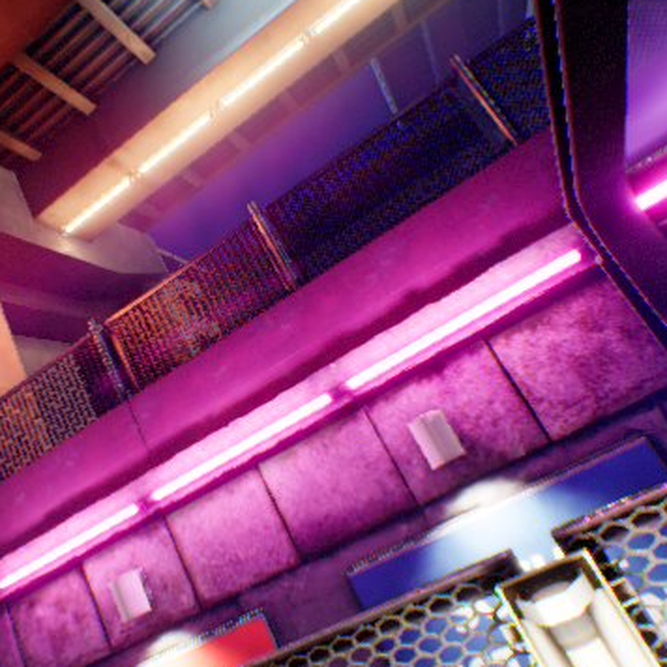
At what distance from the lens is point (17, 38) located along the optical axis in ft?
29.9

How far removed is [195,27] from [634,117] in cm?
999

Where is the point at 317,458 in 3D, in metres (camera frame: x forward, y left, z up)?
(5.68, 0.19, -1.18)

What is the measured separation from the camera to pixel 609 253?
4220mm

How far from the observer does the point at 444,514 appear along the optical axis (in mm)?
5362

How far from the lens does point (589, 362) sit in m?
5.18

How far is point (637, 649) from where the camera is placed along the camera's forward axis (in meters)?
1.29

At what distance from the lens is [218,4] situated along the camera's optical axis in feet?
40.3

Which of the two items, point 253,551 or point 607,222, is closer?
point 607,222

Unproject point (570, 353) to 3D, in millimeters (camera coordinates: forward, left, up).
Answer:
(5223, -1851, -164)

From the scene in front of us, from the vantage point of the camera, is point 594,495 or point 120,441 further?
point 120,441

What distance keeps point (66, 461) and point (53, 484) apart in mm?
321

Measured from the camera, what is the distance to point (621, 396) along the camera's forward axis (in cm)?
509

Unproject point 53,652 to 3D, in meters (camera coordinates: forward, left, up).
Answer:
(6.20, 3.11, -3.55)

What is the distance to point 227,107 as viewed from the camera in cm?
1341

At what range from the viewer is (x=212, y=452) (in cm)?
580

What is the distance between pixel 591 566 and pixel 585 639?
148 millimetres

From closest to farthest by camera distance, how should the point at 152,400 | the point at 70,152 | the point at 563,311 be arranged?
1. the point at 563,311
2. the point at 152,400
3. the point at 70,152

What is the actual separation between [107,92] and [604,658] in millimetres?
14255

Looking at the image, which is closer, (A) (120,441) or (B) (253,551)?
(B) (253,551)

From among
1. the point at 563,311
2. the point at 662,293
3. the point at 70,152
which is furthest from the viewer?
the point at 70,152

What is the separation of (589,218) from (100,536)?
17.5 ft

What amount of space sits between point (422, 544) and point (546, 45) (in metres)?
3.84
